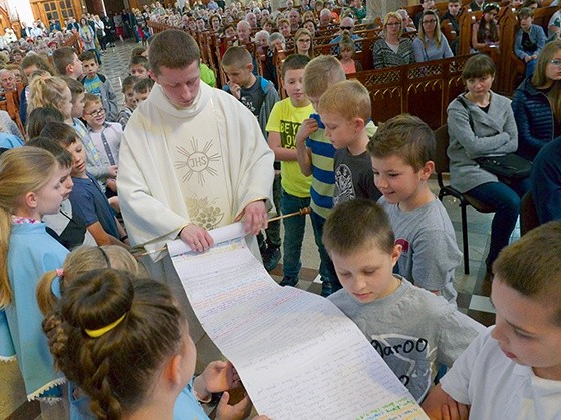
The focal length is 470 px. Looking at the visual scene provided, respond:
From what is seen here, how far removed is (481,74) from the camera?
3.33 metres

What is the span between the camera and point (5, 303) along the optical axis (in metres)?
1.96

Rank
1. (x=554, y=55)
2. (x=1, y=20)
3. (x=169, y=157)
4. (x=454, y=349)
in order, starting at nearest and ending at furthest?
(x=454, y=349)
(x=169, y=157)
(x=554, y=55)
(x=1, y=20)

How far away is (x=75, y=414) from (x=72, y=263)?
0.45m

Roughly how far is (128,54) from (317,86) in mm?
21815

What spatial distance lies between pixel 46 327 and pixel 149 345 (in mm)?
293

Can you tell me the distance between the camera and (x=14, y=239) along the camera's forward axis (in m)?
1.92

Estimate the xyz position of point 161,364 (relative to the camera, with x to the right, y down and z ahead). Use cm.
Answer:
(-27, 35, 108)

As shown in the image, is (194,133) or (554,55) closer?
(194,133)

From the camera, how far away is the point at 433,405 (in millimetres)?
1292

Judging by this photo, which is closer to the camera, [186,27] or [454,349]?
[454,349]

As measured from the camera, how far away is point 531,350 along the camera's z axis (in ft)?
3.20

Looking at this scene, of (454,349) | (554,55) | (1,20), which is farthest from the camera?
(1,20)

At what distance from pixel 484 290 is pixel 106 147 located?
10.2 feet

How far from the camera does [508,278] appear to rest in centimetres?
101

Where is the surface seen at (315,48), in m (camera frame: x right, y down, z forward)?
(0.51, -2.34, 6.86)

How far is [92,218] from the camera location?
2637mm

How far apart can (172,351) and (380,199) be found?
1271 millimetres

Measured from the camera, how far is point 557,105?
3.59m

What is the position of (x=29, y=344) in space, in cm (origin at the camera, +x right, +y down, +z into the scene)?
(-101, 54, 194)

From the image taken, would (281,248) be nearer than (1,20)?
Yes

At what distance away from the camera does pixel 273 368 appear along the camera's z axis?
4.01ft

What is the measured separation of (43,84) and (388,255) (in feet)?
10.9
